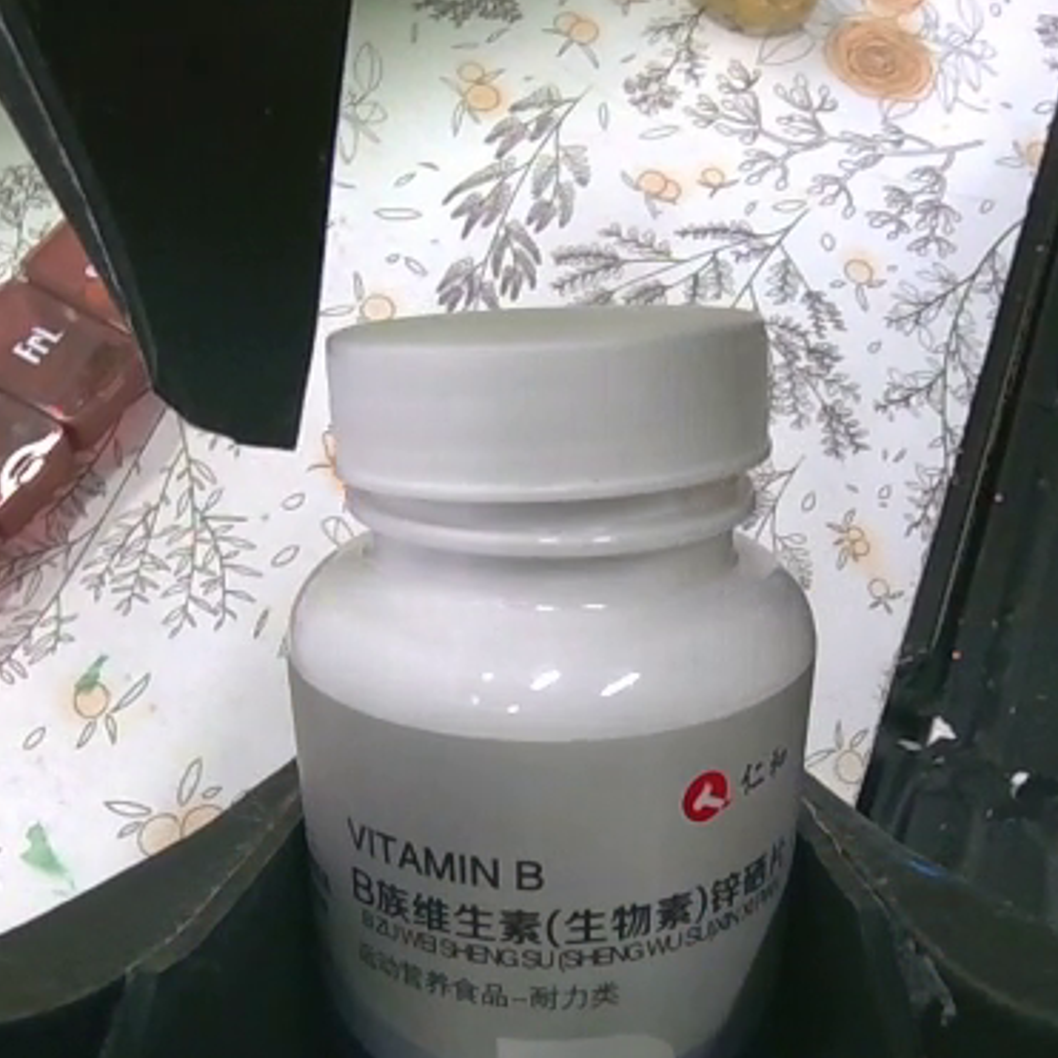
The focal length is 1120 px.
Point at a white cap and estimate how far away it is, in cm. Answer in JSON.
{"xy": [509, 406], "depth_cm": 8.4}
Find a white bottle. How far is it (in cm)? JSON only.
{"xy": [551, 668], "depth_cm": 8.8}
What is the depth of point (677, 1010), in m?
0.10
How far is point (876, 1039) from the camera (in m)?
0.08
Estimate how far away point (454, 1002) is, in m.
0.10
